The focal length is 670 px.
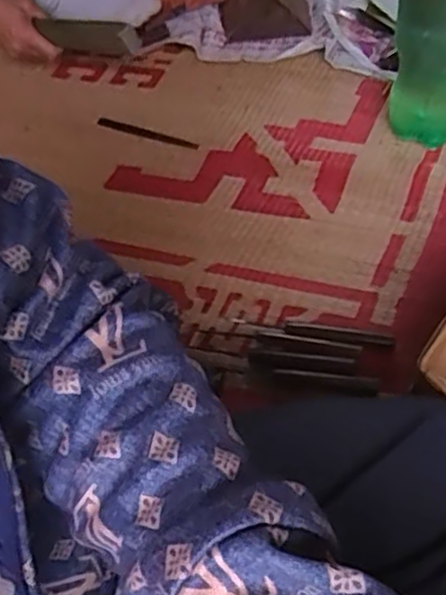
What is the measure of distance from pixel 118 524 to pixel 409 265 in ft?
1.958

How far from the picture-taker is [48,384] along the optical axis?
0.844 ft

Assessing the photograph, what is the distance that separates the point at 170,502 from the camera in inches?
8.75

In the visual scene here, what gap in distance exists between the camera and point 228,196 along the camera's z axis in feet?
2.822

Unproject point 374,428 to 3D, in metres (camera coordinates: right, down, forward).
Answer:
(0.097, 0.084, 0.415)

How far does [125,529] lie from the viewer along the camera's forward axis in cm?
22.8

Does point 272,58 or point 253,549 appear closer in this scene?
point 253,549

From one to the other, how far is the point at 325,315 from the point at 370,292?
60 mm

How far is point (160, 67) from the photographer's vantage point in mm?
1003

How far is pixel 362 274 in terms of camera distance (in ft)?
2.493

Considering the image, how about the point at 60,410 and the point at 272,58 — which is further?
the point at 272,58

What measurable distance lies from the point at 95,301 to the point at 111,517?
85 mm

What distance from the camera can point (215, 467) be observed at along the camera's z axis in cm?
23.0

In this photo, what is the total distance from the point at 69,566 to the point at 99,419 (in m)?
0.137

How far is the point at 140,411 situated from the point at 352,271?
1.809 feet

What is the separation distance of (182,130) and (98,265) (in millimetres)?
665

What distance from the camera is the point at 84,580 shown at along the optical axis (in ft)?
1.117

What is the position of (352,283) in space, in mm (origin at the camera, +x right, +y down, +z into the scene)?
(149, -15, 756)

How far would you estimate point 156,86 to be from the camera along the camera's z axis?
3.232 feet

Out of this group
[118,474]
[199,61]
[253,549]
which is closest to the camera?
[253,549]

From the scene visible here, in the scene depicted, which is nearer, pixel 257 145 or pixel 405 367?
pixel 405 367

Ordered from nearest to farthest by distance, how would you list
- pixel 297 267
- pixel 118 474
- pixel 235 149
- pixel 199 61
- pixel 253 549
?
pixel 253 549 < pixel 118 474 < pixel 297 267 < pixel 235 149 < pixel 199 61

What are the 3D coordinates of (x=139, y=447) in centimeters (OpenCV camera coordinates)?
(-2.9, 5.3, 23.7)
